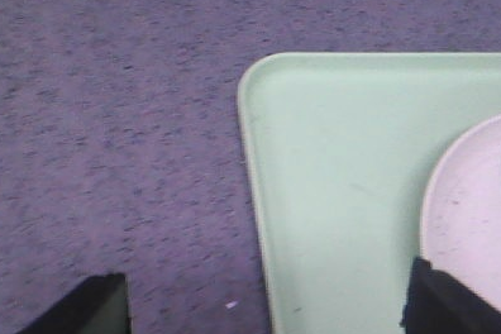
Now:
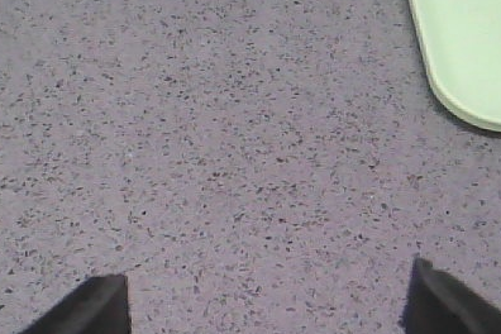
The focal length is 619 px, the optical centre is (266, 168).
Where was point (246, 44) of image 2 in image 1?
out of view
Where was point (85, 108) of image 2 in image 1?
out of view
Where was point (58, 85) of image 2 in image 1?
out of view
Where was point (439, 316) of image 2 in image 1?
on the gripper
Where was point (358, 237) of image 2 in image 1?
out of view
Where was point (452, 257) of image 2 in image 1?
out of view
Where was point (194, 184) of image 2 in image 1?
out of view
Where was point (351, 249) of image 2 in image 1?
out of view
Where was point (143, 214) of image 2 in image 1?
out of view
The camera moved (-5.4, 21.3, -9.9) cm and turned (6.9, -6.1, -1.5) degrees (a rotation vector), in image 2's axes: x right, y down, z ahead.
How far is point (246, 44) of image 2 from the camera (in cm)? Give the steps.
In image 1: out of view, so can't triangulate
Depth ≈ 34.0 cm
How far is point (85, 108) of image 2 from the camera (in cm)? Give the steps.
In image 1: out of view, so can't triangulate
Depth ≈ 30.2 cm
